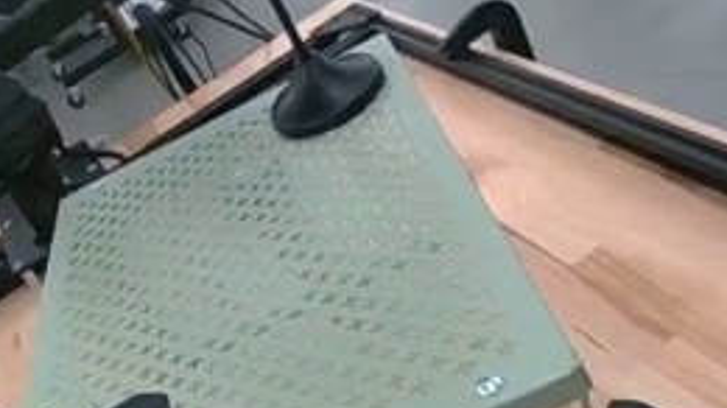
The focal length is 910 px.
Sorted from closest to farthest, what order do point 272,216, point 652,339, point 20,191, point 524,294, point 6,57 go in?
point 524,294, point 272,216, point 652,339, point 20,191, point 6,57

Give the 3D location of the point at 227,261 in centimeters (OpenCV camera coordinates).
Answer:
(-6.6, 2.8, 43.2)

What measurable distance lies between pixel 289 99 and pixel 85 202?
148 millimetres

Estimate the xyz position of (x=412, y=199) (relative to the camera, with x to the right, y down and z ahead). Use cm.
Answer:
(2.1, -0.1, 40.6)

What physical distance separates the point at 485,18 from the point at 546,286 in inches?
12.82

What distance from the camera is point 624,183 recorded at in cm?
60.7

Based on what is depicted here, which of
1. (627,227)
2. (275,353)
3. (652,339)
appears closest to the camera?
(275,353)

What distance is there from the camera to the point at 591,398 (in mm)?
474

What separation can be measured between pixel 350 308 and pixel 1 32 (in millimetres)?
946

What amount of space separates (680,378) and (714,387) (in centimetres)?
1.7

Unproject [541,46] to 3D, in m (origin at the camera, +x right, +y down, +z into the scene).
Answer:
(0.519, -0.461, 2.764)

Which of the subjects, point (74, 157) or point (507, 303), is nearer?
point (507, 303)

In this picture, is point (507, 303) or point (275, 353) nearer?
point (507, 303)

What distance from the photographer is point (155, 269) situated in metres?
0.454

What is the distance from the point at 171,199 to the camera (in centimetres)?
50.9

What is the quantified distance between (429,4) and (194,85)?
175.8cm

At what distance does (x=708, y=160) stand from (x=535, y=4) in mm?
2509

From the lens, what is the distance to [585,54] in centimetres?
261.5

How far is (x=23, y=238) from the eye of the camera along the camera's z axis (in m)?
0.877

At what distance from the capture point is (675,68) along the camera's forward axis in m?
2.385

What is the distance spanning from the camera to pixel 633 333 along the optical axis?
1.640 ft

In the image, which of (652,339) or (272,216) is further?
(652,339)

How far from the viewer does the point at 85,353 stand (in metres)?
0.418
